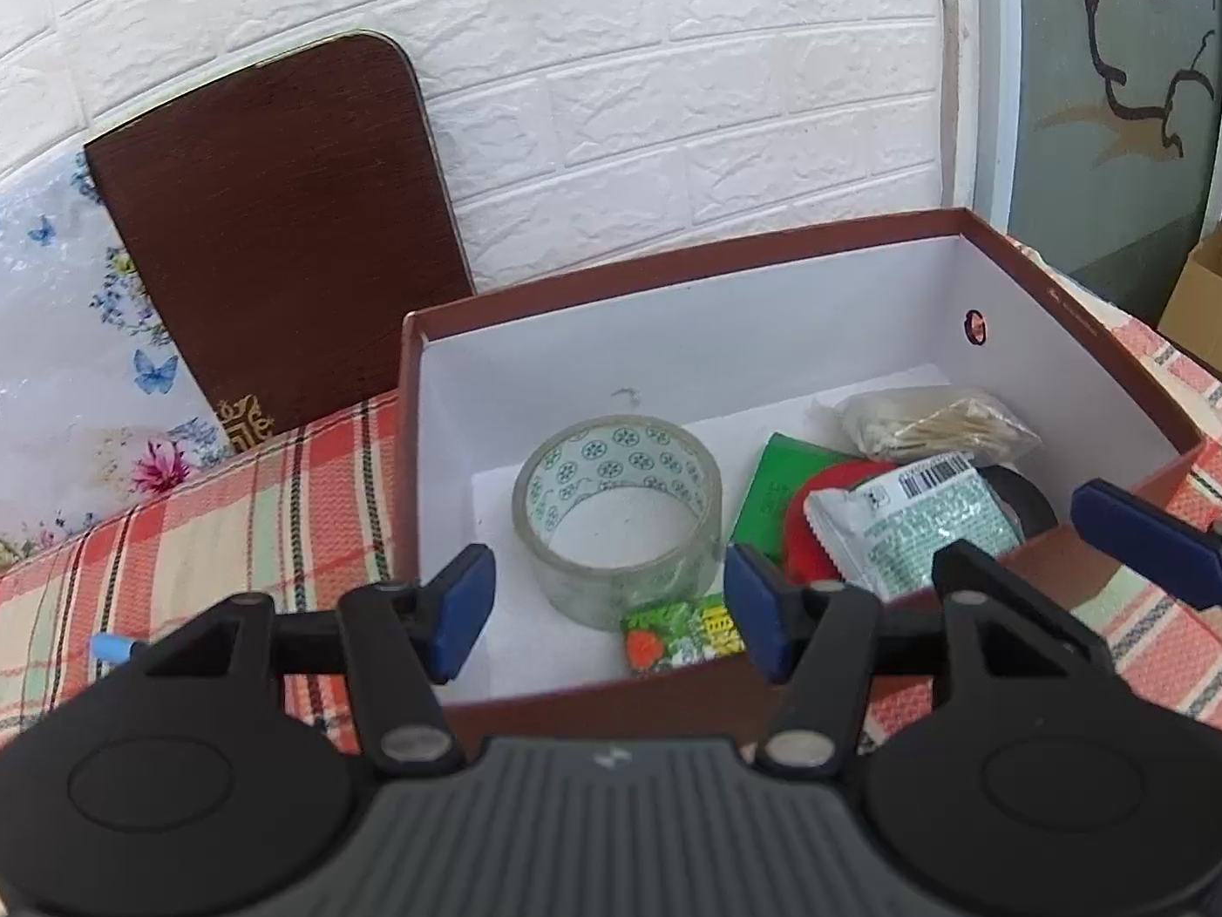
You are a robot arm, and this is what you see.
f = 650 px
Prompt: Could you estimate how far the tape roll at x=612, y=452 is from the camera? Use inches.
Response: Maybe 12.4 in.

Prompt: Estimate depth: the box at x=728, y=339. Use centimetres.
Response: It's about 33.0 cm away.

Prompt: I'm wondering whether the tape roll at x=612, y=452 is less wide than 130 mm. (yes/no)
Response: Yes

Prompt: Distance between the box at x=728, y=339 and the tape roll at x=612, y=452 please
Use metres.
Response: Best guess: 0.084 m.

